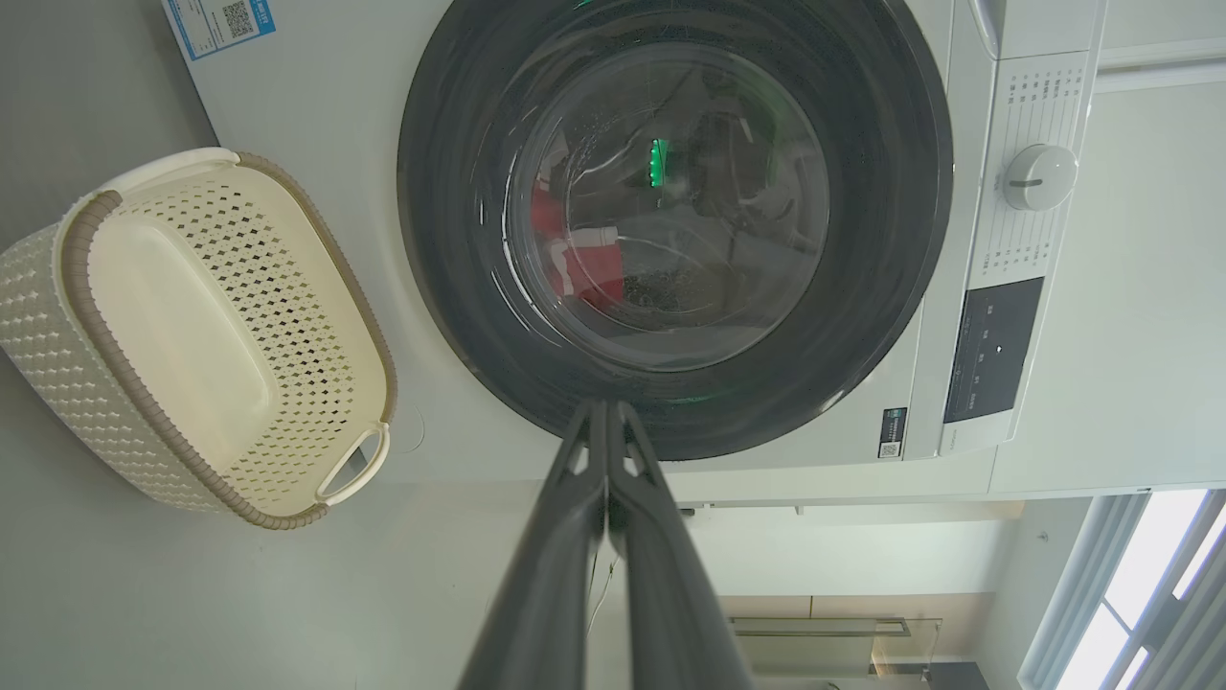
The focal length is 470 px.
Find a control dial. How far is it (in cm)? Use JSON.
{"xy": [1040, 175], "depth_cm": 38.5}
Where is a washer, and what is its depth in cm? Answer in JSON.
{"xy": [674, 207], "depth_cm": 47.0}
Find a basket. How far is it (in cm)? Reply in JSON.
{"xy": [193, 341], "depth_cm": 44.0}
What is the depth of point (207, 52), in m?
0.390
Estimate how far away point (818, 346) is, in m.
0.436
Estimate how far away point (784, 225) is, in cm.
43.4
